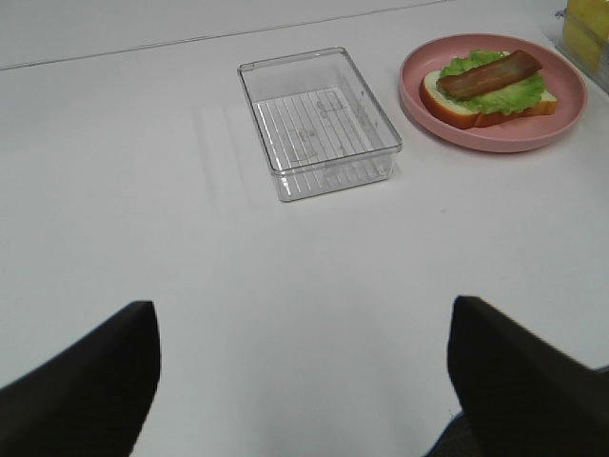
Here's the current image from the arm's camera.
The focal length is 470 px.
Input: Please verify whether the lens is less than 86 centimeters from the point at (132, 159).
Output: Yep.
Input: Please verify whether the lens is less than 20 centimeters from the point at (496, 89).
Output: Nope.
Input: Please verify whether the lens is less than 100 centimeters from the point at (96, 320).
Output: Yep.
